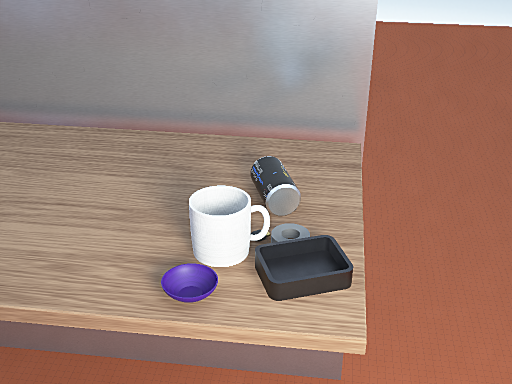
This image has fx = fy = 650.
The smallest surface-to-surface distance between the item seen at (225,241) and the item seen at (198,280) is 0.03 metres.
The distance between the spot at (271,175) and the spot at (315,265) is 0.21 metres.
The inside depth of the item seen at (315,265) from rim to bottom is 0.03 metres.
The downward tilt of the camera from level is 30 deg.
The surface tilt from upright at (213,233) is 1 deg.
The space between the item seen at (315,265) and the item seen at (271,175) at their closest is 0.12 metres.
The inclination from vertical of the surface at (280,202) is 0 deg.
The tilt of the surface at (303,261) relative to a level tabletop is 0 deg.
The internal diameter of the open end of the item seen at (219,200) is 0.09 metres.
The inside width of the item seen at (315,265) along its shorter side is 0.09 metres.
